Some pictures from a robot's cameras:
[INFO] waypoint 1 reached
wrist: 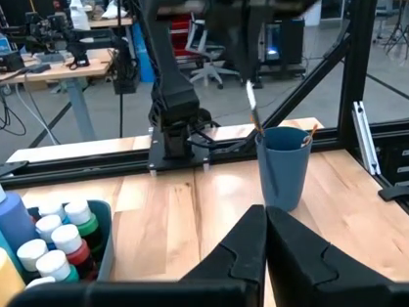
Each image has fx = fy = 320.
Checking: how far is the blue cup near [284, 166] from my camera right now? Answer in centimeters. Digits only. 46.4
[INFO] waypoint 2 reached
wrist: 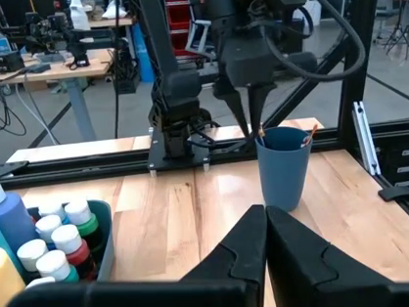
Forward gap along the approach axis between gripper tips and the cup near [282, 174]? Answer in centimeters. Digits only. 34.6
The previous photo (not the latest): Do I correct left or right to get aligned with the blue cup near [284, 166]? right
